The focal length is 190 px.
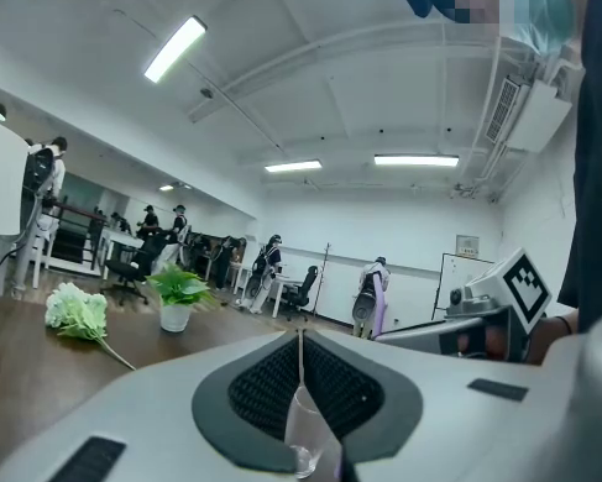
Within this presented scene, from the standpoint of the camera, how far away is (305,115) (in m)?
2.821

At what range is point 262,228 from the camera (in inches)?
199.15

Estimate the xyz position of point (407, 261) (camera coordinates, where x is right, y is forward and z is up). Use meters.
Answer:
(2.067, 3.353, -0.397)

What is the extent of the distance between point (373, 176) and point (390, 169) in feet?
1.138

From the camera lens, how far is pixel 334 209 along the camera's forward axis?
13.828 feet

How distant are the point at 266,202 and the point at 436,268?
4441 mm

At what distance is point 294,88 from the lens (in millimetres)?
2331

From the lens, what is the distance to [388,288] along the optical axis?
11.383 feet

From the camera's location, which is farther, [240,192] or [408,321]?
[240,192]

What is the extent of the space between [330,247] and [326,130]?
7.813ft

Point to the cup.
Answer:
(307, 431)

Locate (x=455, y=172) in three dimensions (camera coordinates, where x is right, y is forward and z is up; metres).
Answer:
(2.779, 2.700, 1.228)

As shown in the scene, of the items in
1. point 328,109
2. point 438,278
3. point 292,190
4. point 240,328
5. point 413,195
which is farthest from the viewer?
point 292,190

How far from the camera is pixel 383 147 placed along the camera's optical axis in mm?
2767

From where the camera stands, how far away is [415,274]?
3277 millimetres

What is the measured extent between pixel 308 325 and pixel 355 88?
3.916 m

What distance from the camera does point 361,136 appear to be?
296.2 cm

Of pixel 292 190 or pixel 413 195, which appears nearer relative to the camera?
pixel 413 195
